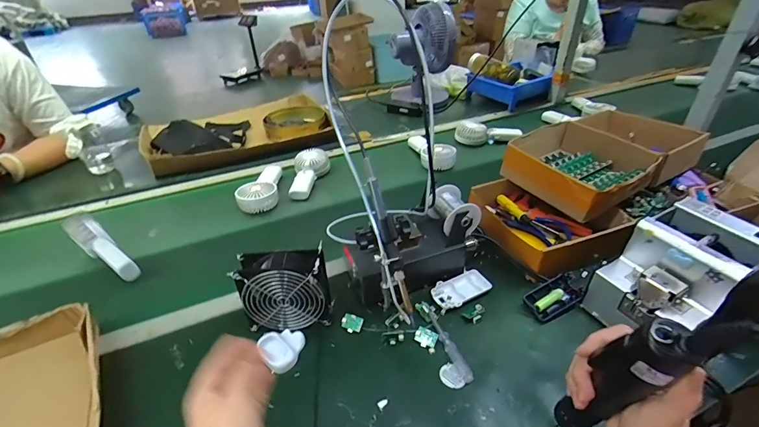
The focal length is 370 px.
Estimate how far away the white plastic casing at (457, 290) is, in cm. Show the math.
Edge pixels: (434, 301), (484, 277)
Actual size ~ 8.9 cm
Apparent size = sqrt((484 - 434)**2 + (301 - 277)**2) = 55 px
Distance = focal length * actual size / apparent size = 370 * 8.9 / 55 = 59.9 cm
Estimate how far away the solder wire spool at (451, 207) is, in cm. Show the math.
Edge pixels: (435, 190), (476, 228)
Actual size ~ 8.9 cm
Apparent size = sqrt((476 - 435)**2 + (228 - 190)**2) = 56 px
Distance = focal length * actual size / apparent size = 370 * 8.9 / 56 = 58.8 cm
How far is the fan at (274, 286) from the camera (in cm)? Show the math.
Edge pixels: (228, 275), (324, 259)
Actual size ~ 14.2 cm
Apparent size = sqrt((324 - 228)**2 + (275 - 259)**2) = 97 px
Distance = focal length * actual size / apparent size = 370 * 14.2 / 97 = 54.2 cm
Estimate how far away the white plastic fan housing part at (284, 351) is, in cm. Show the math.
Edge pixels: (256, 344), (305, 344)
Actual size ~ 6.9 cm
Apparent size = 305 - 256 = 49 px
Distance = focal length * actual size / apparent size = 370 * 6.9 / 49 = 52.1 cm
